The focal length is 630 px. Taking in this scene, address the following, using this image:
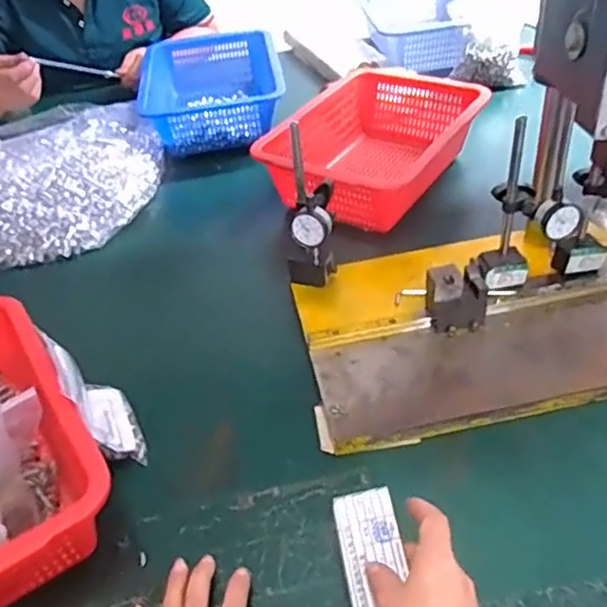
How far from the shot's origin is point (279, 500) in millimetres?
550

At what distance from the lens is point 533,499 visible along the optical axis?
52.8 cm

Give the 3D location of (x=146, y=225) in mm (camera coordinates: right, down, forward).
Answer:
(-241, -120, 965)

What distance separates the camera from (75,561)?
51.4cm

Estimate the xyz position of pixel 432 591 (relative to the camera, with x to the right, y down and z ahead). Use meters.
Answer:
(0.075, 0.167, 0.372)

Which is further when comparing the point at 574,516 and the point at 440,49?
the point at 440,49

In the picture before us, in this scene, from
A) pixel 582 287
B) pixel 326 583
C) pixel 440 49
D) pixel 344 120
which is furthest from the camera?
pixel 440 49

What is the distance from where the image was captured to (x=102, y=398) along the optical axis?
24.51 inches

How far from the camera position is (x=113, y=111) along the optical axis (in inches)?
41.62

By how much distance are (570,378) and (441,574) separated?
0.29m

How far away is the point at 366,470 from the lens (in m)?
0.56

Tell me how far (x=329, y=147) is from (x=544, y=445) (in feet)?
1.99

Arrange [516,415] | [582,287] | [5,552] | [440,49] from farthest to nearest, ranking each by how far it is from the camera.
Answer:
1. [440,49]
2. [582,287]
3. [516,415]
4. [5,552]

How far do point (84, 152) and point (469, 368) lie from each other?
0.69 metres

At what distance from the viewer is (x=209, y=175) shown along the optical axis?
1033mm

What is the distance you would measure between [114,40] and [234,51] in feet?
0.95

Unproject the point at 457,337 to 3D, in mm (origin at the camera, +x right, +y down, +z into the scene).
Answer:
(157, 35, 650)

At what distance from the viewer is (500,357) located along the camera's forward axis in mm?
628

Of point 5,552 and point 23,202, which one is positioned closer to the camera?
point 5,552

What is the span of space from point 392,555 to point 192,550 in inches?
6.68

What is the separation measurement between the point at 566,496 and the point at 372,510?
17.8cm

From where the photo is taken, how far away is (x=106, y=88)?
1.24 metres

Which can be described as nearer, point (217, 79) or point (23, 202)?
point (23, 202)
